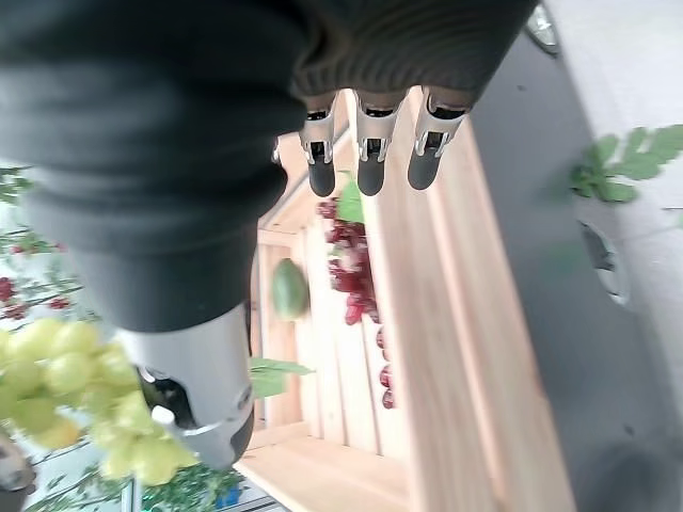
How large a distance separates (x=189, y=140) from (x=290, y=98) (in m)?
0.022

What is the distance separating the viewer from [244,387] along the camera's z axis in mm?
88

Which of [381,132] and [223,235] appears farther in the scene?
[381,132]

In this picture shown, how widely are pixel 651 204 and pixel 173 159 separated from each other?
774 mm

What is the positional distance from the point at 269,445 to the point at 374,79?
0.518 m

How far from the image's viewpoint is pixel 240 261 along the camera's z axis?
70mm

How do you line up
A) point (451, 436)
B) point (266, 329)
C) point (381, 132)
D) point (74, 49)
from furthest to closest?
1. point (266, 329)
2. point (451, 436)
3. point (381, 132)
4. point (74, 49)

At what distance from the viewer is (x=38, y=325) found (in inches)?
6.53

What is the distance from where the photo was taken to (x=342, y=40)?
0.210 feet

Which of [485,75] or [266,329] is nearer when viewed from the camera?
[485,75]

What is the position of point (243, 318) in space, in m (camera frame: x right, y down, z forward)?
(-0.019, 0.011, 0.078)

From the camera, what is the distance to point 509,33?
0.075 meters

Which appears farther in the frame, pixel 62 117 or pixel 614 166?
pixel 614 166

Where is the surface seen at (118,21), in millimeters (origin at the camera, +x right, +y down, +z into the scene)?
(-25, -30, 40)

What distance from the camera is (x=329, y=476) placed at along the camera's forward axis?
0.343 m

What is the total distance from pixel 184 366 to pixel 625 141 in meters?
0.810

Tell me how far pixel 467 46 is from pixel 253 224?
6.1 cm

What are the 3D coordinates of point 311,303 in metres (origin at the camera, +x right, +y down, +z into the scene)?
(-0.025, 0.051, 0.549)

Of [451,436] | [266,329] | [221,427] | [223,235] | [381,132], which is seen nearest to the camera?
[223,235]

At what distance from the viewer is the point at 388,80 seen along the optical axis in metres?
0.084

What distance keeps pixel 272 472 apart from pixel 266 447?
0.402 feet

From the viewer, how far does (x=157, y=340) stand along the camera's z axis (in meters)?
0.070

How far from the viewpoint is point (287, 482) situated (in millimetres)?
335
